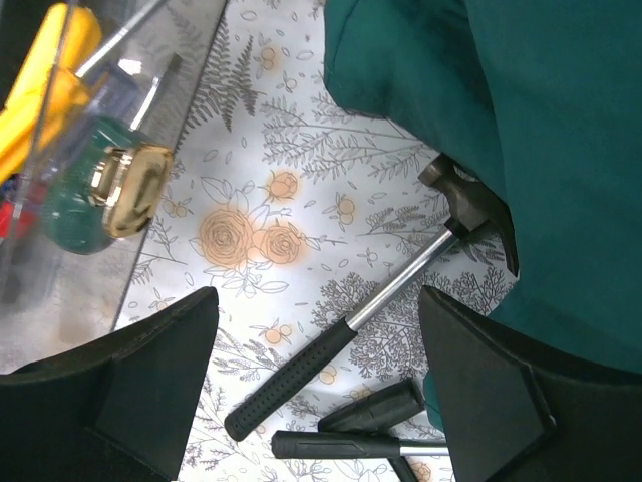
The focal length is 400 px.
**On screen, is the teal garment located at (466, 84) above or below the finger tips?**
In the photo, the teal garment located at (466, 84) is above the finger tips.

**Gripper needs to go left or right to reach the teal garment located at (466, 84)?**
Right!

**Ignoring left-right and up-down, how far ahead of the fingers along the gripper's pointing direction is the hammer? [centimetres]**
Looks like 7.8 centimeters.

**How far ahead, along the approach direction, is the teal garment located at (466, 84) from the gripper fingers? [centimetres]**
Approx. 9.0 centimeters.

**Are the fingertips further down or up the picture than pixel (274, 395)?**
The fingertips are further up in the picture.

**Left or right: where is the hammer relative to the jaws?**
Easy: right.

